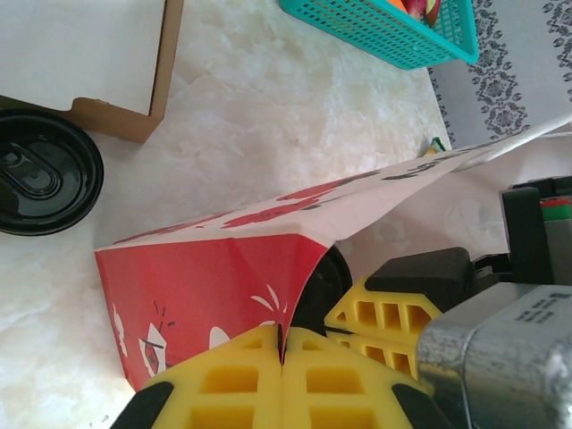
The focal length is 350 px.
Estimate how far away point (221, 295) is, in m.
0.115
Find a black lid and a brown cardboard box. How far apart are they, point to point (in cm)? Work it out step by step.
Black lid: at (50, 161), depth ≈ 26.0 cm
Brown cardboard box: at (96, 115), depth ≈ 26.9 cm
Offset in the image plane ≈ 4.7 cm
Depth offset = 26.9 − 26.0 = 0.9 cm
Total distance = √(offset in the image plane² + depth offset²) = √(4.7² + 0.9²) = 4.8 cm
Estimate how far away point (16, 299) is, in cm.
25.0
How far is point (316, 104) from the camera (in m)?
0.467
